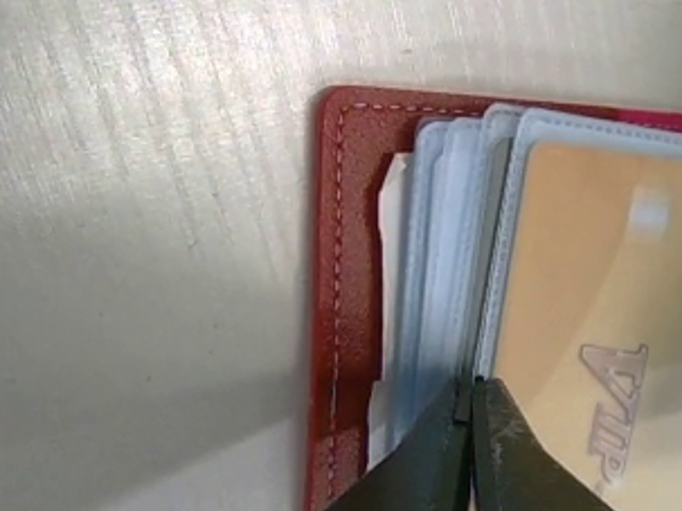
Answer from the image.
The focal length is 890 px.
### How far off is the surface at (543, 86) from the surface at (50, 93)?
8.1 centimetres

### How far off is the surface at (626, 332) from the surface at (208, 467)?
7.7 centimetres

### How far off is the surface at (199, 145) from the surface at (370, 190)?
2.8 centimetres

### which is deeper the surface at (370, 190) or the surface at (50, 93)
the surface at (370, 190)

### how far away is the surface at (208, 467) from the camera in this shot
14.1 centimetres

